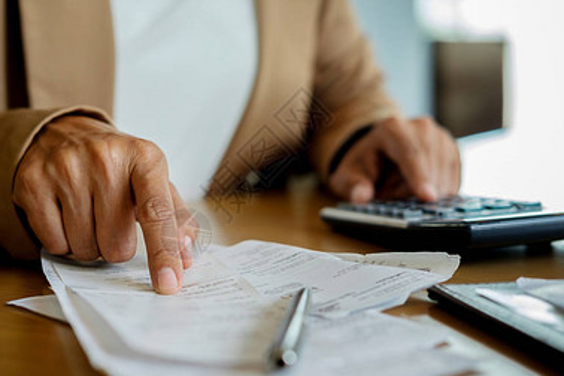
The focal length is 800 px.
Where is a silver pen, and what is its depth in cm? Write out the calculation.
Pixel: (290, 333)
Opposite edges: (273, 369), (306, 288)
Span in pixels = √((306 − 273)² + (369 − 288)²) = 87 px
True span ≈ 5.5 cm
Depth = focal length × true span / span in pixels = 800 × 5.5 / 87 = 50.6 cm
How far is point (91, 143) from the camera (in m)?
0.709
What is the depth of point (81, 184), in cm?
69.7
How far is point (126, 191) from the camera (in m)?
0.698
